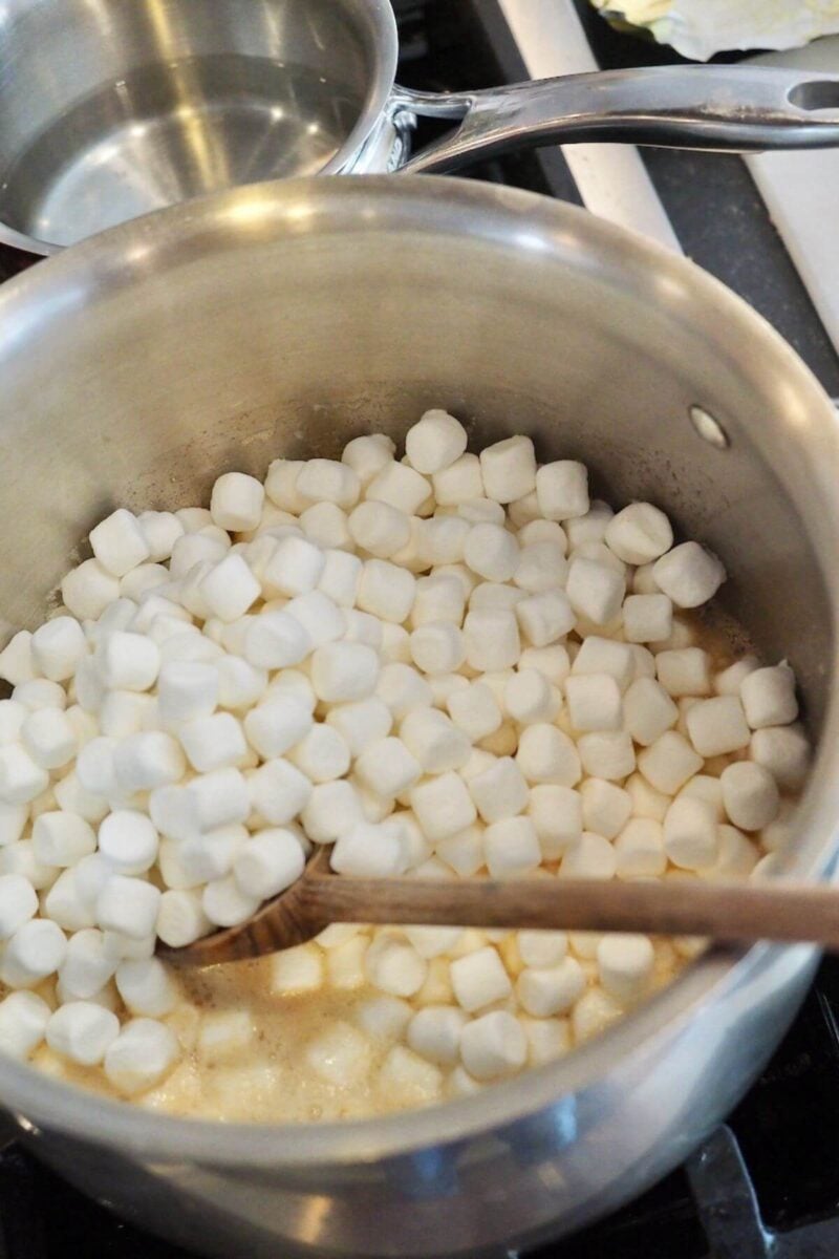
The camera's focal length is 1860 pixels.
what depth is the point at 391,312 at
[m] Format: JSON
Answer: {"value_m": 0.341}
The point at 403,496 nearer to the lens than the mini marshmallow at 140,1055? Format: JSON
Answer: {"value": false}
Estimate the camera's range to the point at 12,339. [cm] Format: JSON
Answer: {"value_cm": 32.0}
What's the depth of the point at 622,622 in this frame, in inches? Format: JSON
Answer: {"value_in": 13.7}
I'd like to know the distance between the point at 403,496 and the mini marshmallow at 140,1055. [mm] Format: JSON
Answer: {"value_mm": 117}
